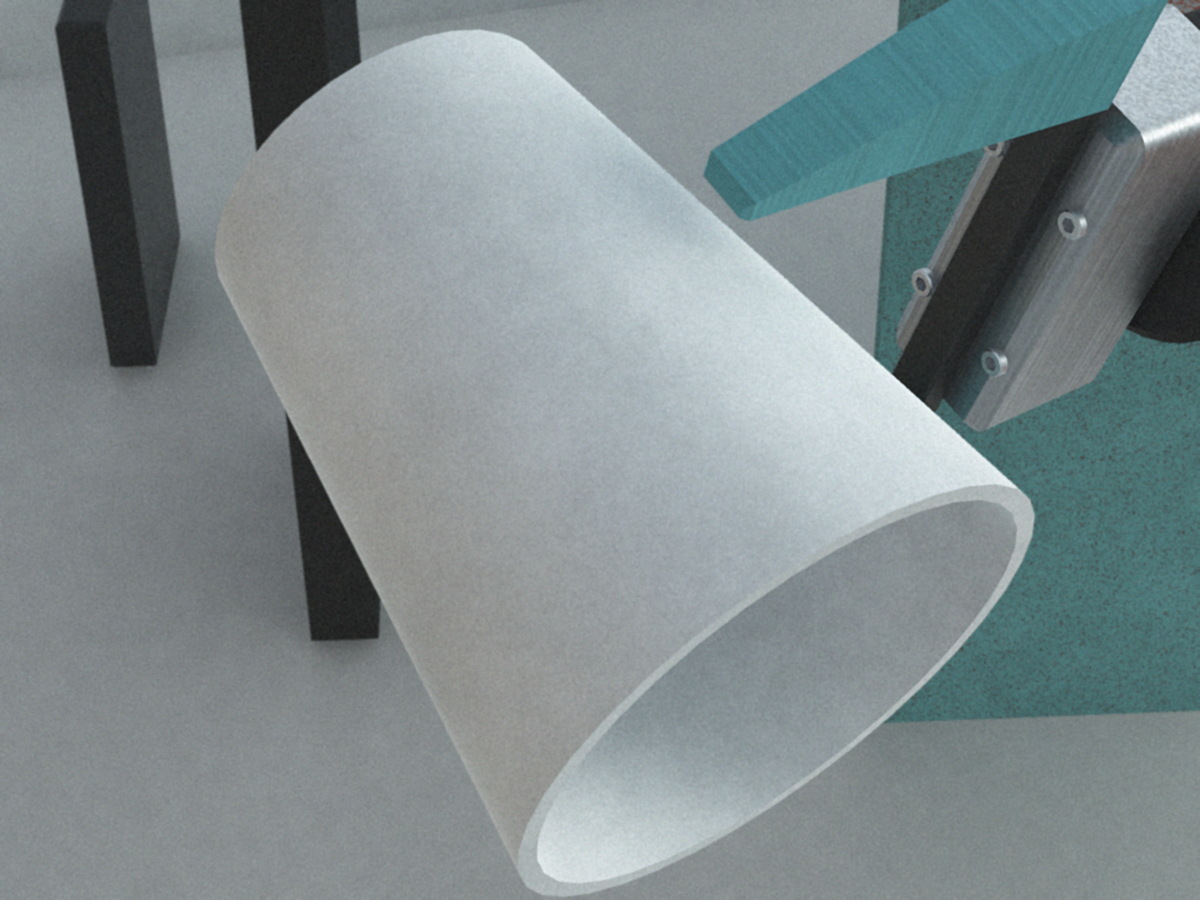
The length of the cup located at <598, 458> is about 12 centimetres.
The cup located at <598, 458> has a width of 7 centimetres.
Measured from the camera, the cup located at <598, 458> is 29 centimetres away.
